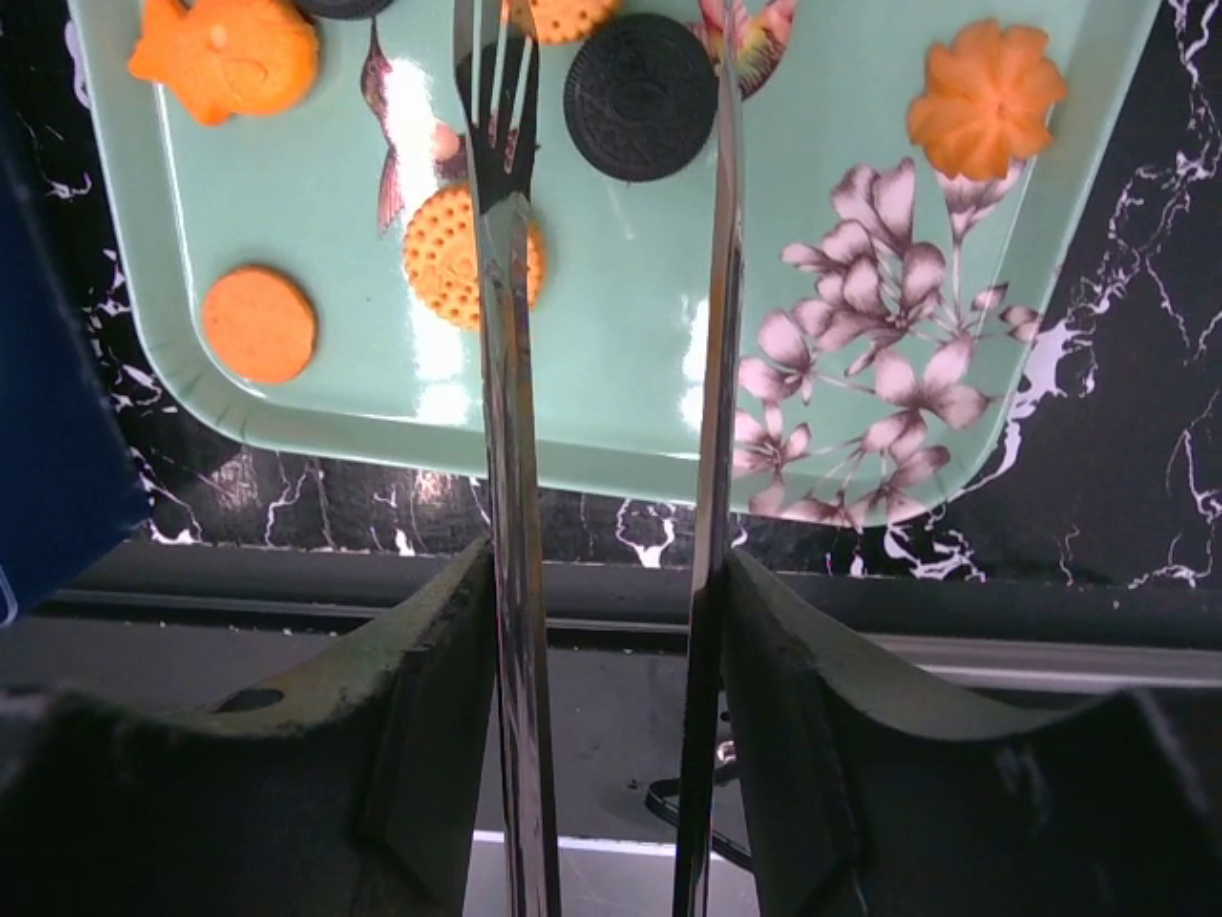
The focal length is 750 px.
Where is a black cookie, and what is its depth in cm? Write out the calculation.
Location: (640, 71)
Endpoints: (564, 97), (716, 97)
Apparent size = 716 − 564 = 152 px
Actual size ≈ 4.5 cm
Depth = focal length × actual size ÷ apparent size = 750 × 4.5 ÷ 152 = 22.2 cm
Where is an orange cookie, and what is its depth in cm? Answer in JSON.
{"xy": [436, 258], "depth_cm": 24.8}
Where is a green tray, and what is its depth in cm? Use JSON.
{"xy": [631, 344], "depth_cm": 26.7}
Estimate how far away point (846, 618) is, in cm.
32.3
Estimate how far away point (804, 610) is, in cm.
10.7
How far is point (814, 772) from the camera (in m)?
0.078
